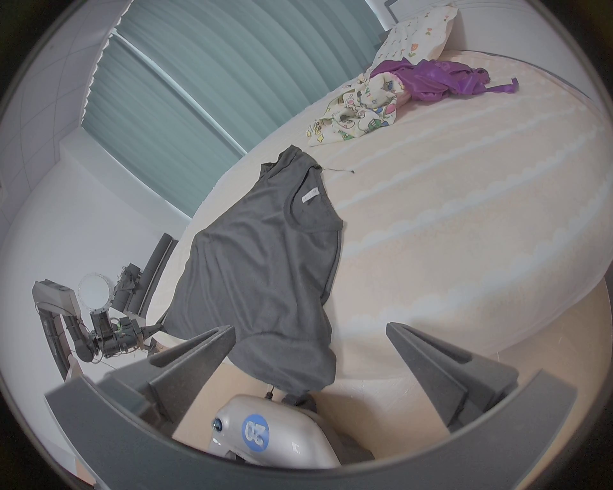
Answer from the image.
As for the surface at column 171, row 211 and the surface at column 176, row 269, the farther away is the surface at column 171, row 211.
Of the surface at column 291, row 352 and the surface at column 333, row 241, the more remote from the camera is the surface at column 333, row 241.
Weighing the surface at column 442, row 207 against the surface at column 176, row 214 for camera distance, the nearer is the surface at column 442, row 207.
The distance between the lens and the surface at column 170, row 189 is 188.9 cm.
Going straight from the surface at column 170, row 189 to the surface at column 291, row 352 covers 275.5 cm.
